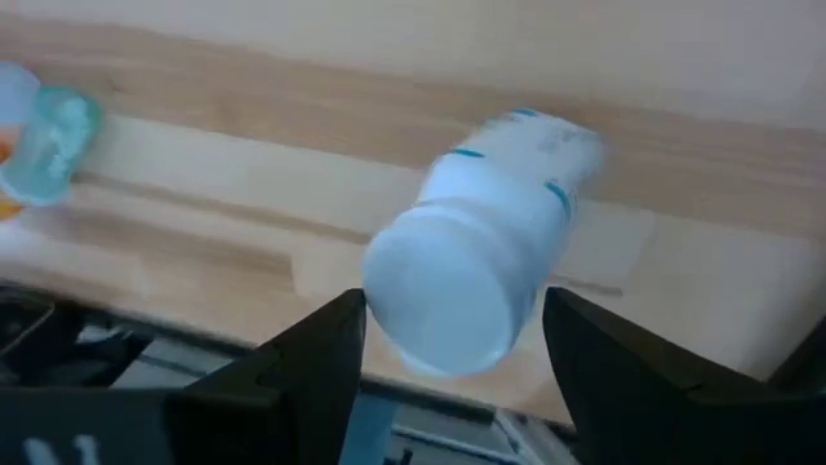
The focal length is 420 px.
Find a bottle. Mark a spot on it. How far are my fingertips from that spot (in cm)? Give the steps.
Where the fingertips would meet: at (456, 306), depth ≈ 10.9 cm
Bottle: at (460, 258), depth ≈ 8.6 cm
Forward = object depth - fingertip depth = 8.6 - 10.9 = -2.3 cm
Right of the fingertips ≈ -0.2 cm
Down from the fingertips ≈ -1.4 cm
Straight-line distance = √(forward² + right² + down²) = √((-2.3)² + (-0.2)² + (-1.4)²) = 2.7 cm
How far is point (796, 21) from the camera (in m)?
0.116
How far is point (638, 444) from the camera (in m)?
0.066
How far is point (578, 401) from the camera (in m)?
0.086
